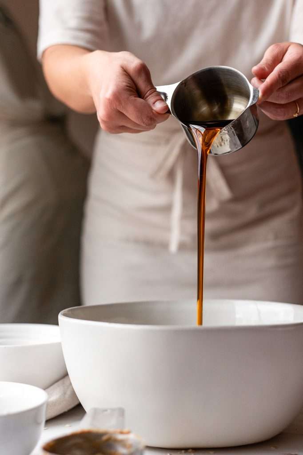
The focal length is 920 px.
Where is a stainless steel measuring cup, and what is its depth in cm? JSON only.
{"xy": [215, 106], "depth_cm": 95.3}
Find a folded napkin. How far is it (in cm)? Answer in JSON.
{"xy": [60, 397], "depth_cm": 82.7}
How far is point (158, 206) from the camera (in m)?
1.315
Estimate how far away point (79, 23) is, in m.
1.183
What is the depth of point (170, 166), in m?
1.273
